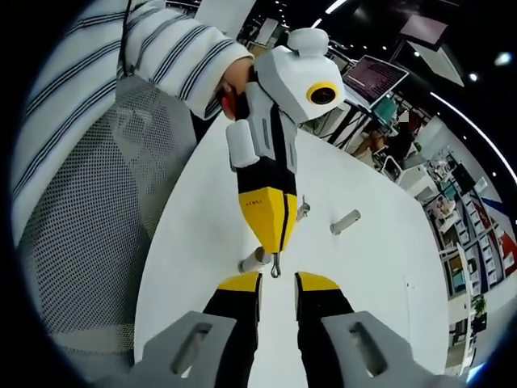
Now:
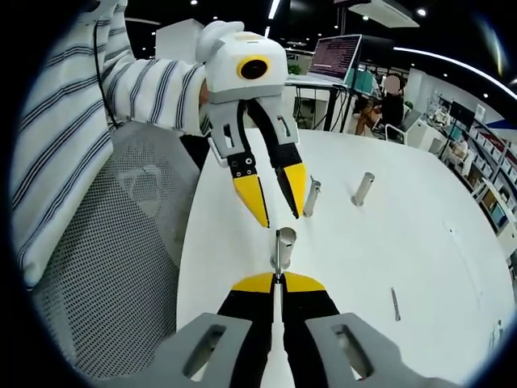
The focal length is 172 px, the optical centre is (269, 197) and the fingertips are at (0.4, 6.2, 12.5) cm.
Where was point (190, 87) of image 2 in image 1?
[214, 61]
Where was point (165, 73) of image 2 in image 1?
[190, 33]
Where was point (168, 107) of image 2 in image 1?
[178, 72]
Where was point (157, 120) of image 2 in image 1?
[159, 80]
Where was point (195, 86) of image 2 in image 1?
[220, 63]
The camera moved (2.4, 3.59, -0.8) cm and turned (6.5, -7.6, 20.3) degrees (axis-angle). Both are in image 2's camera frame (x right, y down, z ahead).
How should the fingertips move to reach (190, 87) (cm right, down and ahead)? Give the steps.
Match in image 1: (214, 61)
Lens distortion: too large to triangulate
Depth ~ 16.3 cm
Right of the camera ~ -9.8 cm
Down from the camera ~ -13.6 cm
From the fingertips = (right, down, depth) - fingertips = (-9.8, -13.6, 16.3) - (0.4, 6.2, 12.5) = (-10.2, -19.8, 3.8) cm
Is that point where the fingertips would close? no
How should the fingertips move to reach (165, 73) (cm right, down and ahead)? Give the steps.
Match in image 1: (190, 33)
Lens distortion: too large to triangulate
Depth ~ 14.8 cm
Right of the camera ~ -13.7 cm
Down from the camera ~ -16.4 cm
From the fingertips = (right, down, depth) - fingertips = (-13.7, -16.4, 14.8) - (0.4, 6.2, 12.5) = (-14.1, -22.6, 2.3) cm
Is that point where the fingertips would close? no
